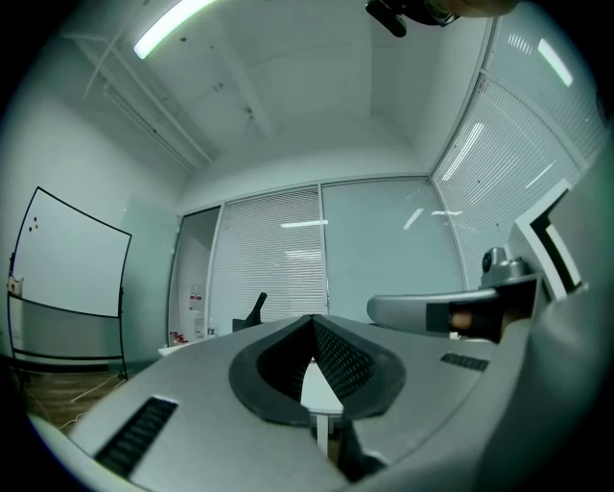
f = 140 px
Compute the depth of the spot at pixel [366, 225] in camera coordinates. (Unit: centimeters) 125
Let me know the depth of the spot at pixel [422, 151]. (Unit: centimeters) 128
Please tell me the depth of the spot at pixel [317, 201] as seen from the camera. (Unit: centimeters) 142
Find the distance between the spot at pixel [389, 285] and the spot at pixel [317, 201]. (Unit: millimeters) 1029
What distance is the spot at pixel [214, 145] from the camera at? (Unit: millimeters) 1942
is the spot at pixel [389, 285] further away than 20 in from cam yes
